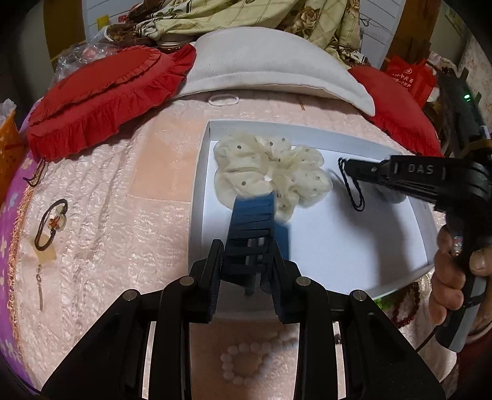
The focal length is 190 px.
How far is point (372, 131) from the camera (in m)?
0.310
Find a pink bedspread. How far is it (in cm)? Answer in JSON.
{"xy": [123, 200], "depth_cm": 17.8}
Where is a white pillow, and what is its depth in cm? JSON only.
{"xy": [271, 68], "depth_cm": 25.8}
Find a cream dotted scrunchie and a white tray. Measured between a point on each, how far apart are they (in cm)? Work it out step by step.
Cream dotted scrunchie: at (267, 166), depth ≈ 18.2 cm
White tray: at (197, 197), depth ≈ 16.9 cm
Gap across the image ≈ 7.3 cm
Depth gap = 18.2 − 16.9 = 1.3 cm
Total distance = √(gap across the image² + depth gap²) = √(7.3² + 1.3²) = 7.4 cm
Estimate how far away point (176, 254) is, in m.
0.162
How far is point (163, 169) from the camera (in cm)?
20.5
